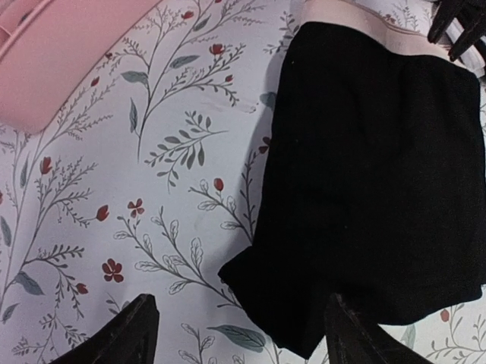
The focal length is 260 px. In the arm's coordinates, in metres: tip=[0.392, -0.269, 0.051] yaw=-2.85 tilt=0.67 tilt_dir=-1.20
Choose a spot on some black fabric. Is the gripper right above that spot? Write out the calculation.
Black fabric: pixel (372, 215)
Where the gripper would land: (245, 294)
Error right in the image ≈ 0.072 m
Error up in the image ≈ 0.039 m
Image right, in the arm's axes = (cos(yaw), sin(yaw)) = (cos(-2.85), sin(-2.85)) = (-0.958, -0.287)
Image up, in the arm's axes = (-sin(yaw), cos(yaw)) = (0.287, -0.958)
Move = error right × image right + error up × image up = 0.072 × (-0.958, -0.287) + 0.039 × (0.287, -0.958) = (-0.058, -0.058) m
New position = tip + move = (0.392, -0.269) + (-0.058, -0.058) = (0.334, -0.327) m
Length of the move = √((-0.058)² + (-0.058)²) = 0.082 m
Lined up (within 0.02 m)? 0.082 ≥ 0.02, so no
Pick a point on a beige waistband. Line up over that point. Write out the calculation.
Beige waistband: pixel (400, 41)
Where the gripper would land: (245, 294)
Error right in the image ≈ 0.125 m
Error up in the image ≈ 0.171 m
Image right, in the arm's axes = (cos(yaw), sin(yaw)) = (cos(-2.85), sin(-2.85)) = (-0.958, -0.287)
Image up, in the arm's axes = (-sin(yaw), cos(yaw)) = (0.287, -0.958)
Move = error right × image right + error up × image up = 0.125 × (-0.958, -0.287) + 0.171 × (0.287, -0.958) = (-0.071, -0.200) m
New position = tip + move = (0.392, -0.269) + (-0.071, -0.200) = (0.321, -0.469) m
Length of the move = √((-0.071)² + (-0.200)²) = 0.212 m
Lined up to begin with (within 0.02 m)? 0.212 ≥ 0.02, so no
